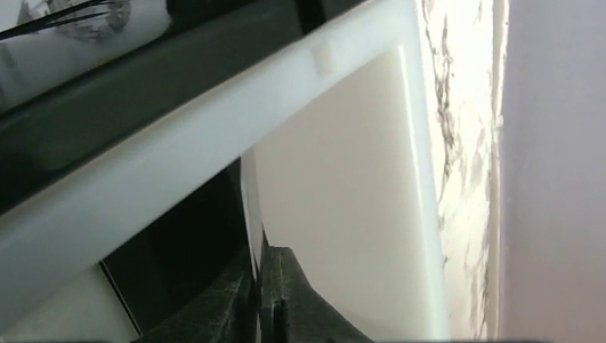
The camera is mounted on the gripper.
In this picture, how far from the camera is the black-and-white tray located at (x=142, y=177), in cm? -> 6.5
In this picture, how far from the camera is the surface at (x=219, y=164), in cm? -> 7.5
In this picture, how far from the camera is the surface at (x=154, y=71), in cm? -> 6.6
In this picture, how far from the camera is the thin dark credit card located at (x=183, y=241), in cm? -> 14.6
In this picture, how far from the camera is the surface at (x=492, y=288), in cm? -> 45.0
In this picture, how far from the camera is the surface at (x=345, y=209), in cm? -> 14.3
